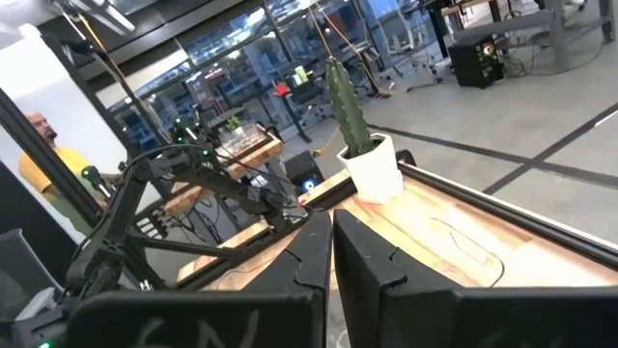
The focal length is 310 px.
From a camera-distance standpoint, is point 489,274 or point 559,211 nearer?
point 489,274

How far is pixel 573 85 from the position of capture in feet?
8.20

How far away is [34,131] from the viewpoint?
68.1 centimetres

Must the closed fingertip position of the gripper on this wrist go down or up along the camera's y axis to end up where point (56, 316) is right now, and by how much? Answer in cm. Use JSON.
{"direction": "down", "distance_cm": 18.9}

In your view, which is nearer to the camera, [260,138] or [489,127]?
[260,138]

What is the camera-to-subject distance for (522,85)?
2.90 metres

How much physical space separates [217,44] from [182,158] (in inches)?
178.15

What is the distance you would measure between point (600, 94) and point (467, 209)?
2467mm

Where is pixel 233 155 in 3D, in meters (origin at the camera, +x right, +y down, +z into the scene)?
(-0.491, -0.103, 2.085)

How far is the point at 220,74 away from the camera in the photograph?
4.65 m

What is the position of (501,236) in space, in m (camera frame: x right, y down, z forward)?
(0.337, 0.114, 0.540)

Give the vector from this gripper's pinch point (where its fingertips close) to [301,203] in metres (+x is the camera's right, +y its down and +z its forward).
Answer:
(-0.028, 0.080, 0.839)

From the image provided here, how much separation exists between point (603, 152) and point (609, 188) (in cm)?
34.8

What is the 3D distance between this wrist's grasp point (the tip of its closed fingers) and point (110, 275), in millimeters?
519

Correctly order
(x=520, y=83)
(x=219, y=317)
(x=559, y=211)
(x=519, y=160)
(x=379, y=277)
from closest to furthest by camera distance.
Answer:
(x=219, y=317), (x=379, y=277), (x=559, y=211), (x=519, y=160), (x=520, y=83)

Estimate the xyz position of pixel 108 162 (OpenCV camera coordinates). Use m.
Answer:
(-2.206, -0.086, 3.463)

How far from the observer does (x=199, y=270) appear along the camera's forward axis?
2.975 feet

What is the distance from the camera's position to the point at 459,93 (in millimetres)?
3451

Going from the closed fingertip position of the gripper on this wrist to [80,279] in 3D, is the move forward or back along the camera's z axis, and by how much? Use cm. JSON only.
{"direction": "forward", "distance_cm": 37.0}

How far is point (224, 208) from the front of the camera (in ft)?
9.69

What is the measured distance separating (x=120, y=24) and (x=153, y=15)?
4.287ft

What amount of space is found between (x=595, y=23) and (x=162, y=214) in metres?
3.96

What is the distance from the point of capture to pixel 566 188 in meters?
1.65

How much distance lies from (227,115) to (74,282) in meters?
2.69

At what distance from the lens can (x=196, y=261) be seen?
3.234 feet

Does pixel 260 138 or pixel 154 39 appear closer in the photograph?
pixel 260 138

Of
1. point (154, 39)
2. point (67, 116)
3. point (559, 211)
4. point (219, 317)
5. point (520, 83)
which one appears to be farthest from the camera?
point (154, 39)
